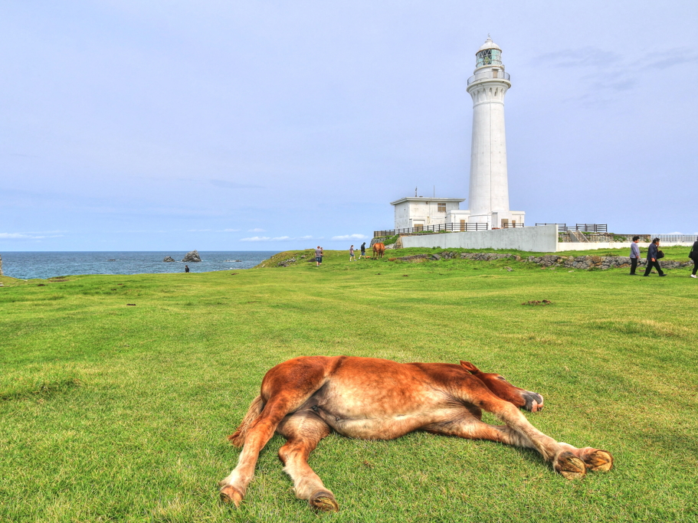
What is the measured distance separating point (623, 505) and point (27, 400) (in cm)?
482

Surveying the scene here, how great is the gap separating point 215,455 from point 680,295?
44.1ft

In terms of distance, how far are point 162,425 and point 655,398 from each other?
461 cm

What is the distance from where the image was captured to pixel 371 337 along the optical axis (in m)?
7.10

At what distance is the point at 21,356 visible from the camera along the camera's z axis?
18.2 ft

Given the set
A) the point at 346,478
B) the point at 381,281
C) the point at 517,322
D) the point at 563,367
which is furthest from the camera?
the point at 381,281

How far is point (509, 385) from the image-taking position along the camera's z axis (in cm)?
357

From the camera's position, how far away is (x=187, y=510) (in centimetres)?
218

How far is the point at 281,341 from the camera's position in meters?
6.72

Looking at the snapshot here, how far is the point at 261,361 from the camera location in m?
5.41

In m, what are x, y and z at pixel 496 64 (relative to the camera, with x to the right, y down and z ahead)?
(16.26, -21.82, 45.75)

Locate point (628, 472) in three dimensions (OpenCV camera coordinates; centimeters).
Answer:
(176, 133, 263)

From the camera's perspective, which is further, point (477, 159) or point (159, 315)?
point (477, 159)

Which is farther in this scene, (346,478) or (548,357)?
(548,357)

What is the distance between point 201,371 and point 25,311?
7.59 metres

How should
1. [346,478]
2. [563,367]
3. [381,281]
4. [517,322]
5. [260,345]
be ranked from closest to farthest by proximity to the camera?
[346,478] → [563,367] → [260,345] → [517,322] → [381,281]

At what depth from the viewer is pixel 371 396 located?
3.06 meters

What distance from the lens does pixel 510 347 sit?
20.5 feet

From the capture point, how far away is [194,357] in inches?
223

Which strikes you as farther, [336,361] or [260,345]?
[260,345]

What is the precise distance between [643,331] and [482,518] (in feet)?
20.3

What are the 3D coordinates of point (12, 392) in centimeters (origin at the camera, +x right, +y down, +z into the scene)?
(-328, 128, 384)

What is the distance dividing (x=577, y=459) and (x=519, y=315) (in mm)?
7072
